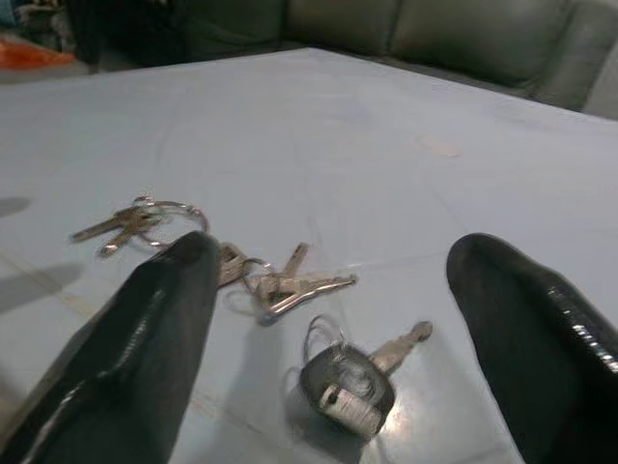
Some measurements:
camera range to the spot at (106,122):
13.6 inches
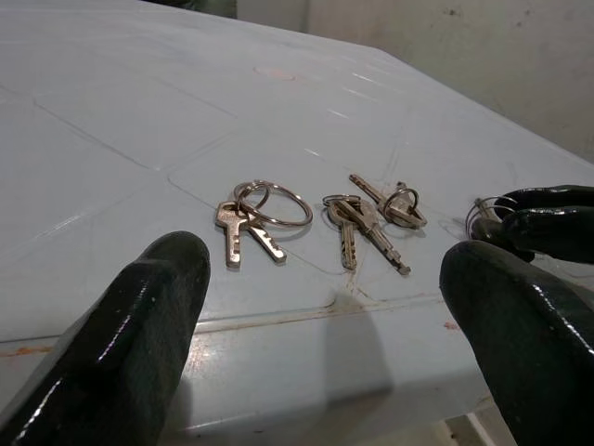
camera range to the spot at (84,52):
14.0 inches
